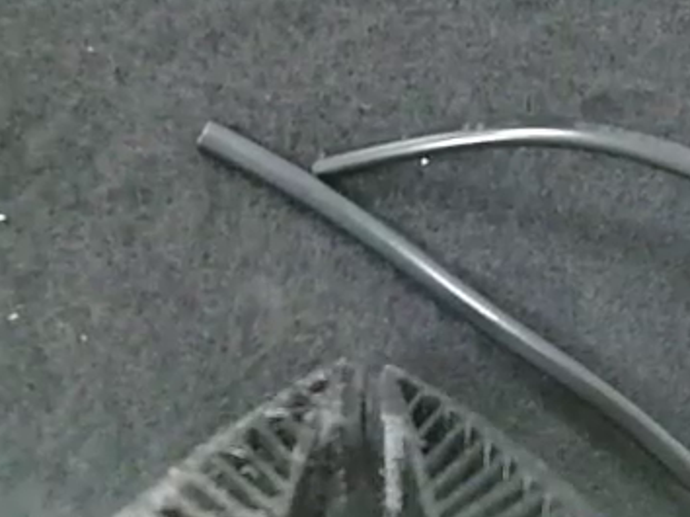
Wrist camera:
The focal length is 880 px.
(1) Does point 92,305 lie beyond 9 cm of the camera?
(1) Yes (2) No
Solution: 1
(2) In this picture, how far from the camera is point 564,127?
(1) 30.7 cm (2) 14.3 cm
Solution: 2
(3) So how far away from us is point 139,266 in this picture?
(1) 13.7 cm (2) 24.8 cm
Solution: 1
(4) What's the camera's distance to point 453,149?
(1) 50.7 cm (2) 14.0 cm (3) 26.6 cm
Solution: 2
